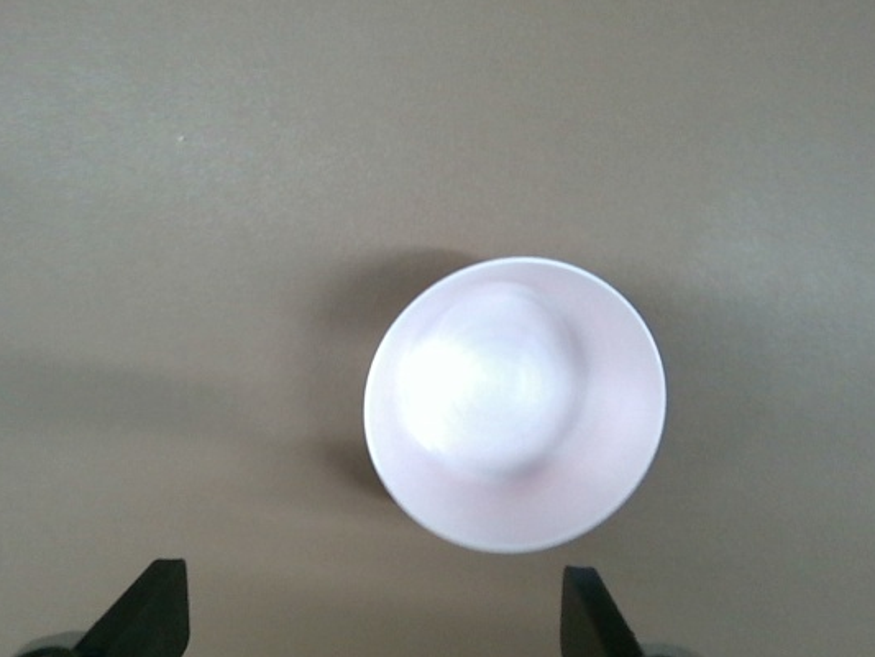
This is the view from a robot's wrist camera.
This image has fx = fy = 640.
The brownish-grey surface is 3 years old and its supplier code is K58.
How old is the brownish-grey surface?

The brownish-grey surface is 3 years old.

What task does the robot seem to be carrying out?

The gripper seems to be positioned to pick up the bowl.

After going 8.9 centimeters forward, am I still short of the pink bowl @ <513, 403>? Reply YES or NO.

YES.

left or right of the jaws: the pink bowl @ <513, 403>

Right.

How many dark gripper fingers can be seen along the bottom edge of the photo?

Two fingers

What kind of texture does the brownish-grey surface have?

Plain with a fine grain

